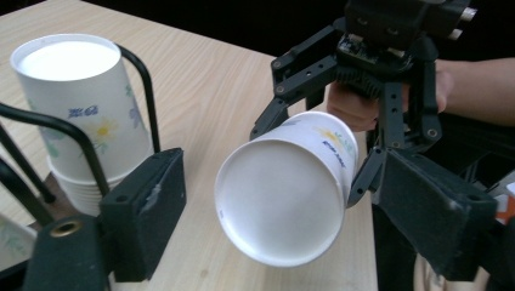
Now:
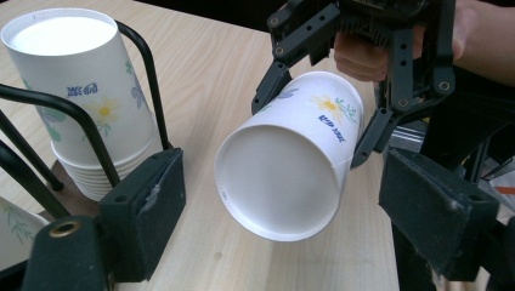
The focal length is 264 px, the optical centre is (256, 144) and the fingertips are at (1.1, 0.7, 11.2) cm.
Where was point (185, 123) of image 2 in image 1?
[179, 139]
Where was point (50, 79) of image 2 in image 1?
[53, 101]
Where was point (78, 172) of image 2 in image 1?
[72, 187]
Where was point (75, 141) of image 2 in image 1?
[72, 157]
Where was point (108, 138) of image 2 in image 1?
[104, 156]
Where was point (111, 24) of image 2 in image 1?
[114, 50]
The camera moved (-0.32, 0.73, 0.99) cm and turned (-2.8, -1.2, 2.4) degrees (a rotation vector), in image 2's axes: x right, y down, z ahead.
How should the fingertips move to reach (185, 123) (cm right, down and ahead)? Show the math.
Same point in image 1: (179, 139)
Lens distortion: small
Without the rotation = (179, 139) rotated by (2.8, 1.2, -2.4) degrees = (184, 129)
Parallax in y = 129 - 123 = 6 px, too small to triangulate
Depth by eye ≈ 30.3 cm
Right of the camera = (x - centre x) × depth / focal length = (185 - 256) × 30.3 / 264 = -8.1 cm
Down from the camera = (y - centre y) × depth / focal length = (123 - 144) × 30.3 / 264 = -2.4 cm
Offset = (right, down, depth) - fingertips = (-8.1, -2.4, 30.3) - (1.1, 0.7, 11.2) = (-9.2, -3.1, 19.1) cm
Would the fingertips close on that exact spot? no
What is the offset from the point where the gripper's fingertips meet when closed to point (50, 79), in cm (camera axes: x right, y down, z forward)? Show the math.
Same point in image 1: (53, 101)
Lens distortion: small
Without the rotation = (53, 101) rotated by (2.8, 1.2, -2.4) degrees = (58, 97)
Parallax in y = 97 - 79 = 18 px
Pixels from centre = 97 - 144 = -47 px
Depth = (focal length × move down - pixels from centre × move ahead) / parallax = (264 × 0.73 - (-47) × 0.99) / 18 = (192.72 - (-46.53)) / 18 = 239.25 / 18 = 13.3 cm
Right of the camera ≈ -10.5 cm
Down from the camera ≈ -3.4 cm
Offset = (right, down, depth) - fingertips = (-10.5, -3.4, 13.3) - (1.1, 0.7, 11.2) = (-11.6, -4.1, 2.1) cm
Would the fingertips close on that exact spot? no
